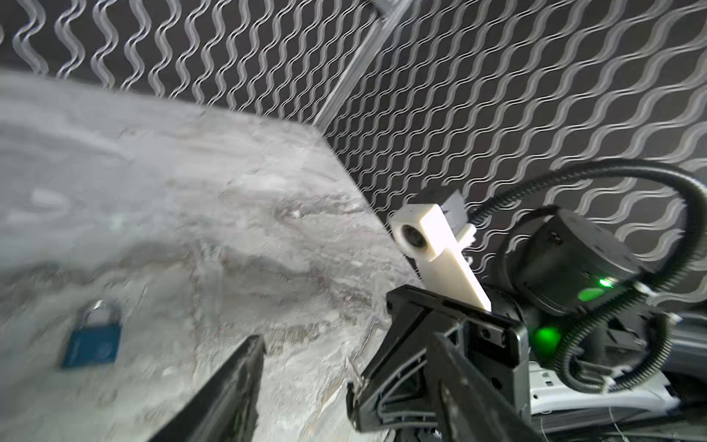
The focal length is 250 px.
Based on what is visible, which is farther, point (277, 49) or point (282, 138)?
point (282, 138)

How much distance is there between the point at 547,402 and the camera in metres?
0.332

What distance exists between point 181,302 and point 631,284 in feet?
1.483

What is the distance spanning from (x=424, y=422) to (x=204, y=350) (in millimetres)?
278

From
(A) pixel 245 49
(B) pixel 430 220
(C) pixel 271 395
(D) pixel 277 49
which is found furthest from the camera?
(D) pixel 277 49

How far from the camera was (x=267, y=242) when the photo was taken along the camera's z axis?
18.16 inches

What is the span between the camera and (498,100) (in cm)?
57.3

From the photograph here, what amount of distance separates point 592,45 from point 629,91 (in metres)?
0.103

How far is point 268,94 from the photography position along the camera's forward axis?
0.704 meters

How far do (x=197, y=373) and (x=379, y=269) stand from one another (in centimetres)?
41.6

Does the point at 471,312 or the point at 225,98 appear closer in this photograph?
the point at 471,312

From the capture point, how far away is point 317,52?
2.275 ft

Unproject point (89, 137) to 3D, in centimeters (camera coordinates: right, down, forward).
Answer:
(-39.0, -9.7, 37.3)

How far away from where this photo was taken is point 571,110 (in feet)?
1.614

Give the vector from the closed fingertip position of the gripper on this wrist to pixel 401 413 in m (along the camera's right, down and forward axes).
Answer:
(0.033, 0.066, 0.055)

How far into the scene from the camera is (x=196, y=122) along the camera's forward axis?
1.737 ft

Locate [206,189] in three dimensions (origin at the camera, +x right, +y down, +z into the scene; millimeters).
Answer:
(-255, -30, 448)

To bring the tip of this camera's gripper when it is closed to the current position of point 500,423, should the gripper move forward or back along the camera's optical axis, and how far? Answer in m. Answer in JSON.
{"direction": "back", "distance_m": 0.038}

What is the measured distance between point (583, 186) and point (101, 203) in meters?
0.822

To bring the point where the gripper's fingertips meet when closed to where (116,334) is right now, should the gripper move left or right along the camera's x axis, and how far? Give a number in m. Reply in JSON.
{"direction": "left", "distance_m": 0.243}

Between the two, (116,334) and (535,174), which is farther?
(535,174)

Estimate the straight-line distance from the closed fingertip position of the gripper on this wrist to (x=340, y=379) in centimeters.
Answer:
36.3

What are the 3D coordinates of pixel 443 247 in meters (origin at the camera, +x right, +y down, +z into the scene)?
(0.063, 0.025, 0.162)

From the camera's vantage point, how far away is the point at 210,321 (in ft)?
1.087

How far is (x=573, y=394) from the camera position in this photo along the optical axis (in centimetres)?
33.2

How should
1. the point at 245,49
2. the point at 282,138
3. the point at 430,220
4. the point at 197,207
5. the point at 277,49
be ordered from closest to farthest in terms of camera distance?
the point at 430,220, the point at 197,207, the point at 245,49, the point at 277,49, the point at 282,138

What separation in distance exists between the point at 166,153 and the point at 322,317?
0.387 m
